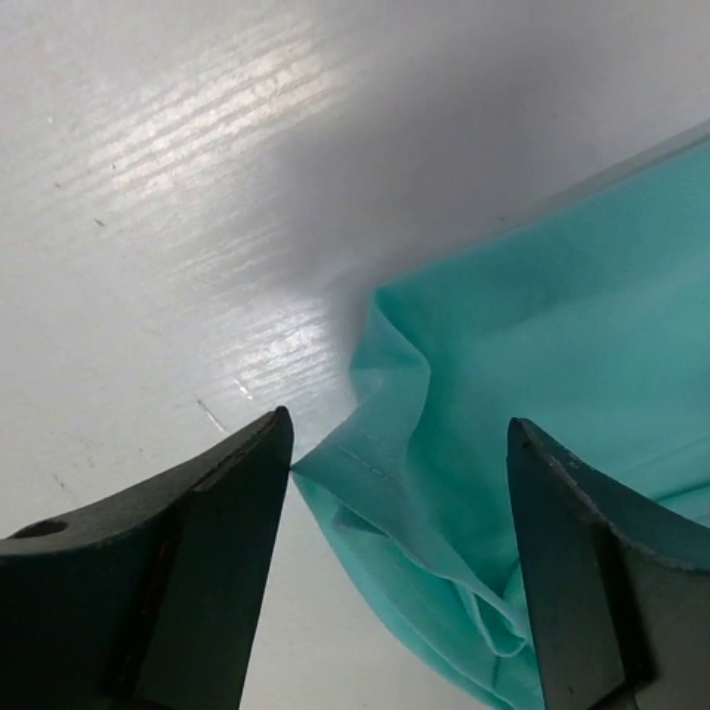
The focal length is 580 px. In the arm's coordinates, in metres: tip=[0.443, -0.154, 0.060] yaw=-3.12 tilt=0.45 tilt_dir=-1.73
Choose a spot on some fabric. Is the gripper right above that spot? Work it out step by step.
Fabric: at (691, 324)
Going straight down, the gripper lands at: (392, 357)
Gap right in the image ≈ 0.097 m
Gap up in the image ≈ 0.010 m
Image right, in the arm's axes = (cos(yaw), sin(yaw)) = (cos(-3.12), sin(-3.12)) = (-1.000, -0.022)
Image up, in the arm's axes = (-sin(yaw), cos(yaw)) = (0.022, -1.000)
Move = gap right × image right + gap up × image up = 0.097 × (-1.000, -0.022) + 0.010 × (0.022, -1.000) = (-0.097, -0.012) m
New position = tip + move = (0.443, -0.154) + (-0.097, -0.012) = (0.346, -0.166) m
Distance to move = √((-0.097)² + (-0.012)²) = 0.098 m
Lined up (within 0.02 m)? 0.098 ≥ 0.02, so no
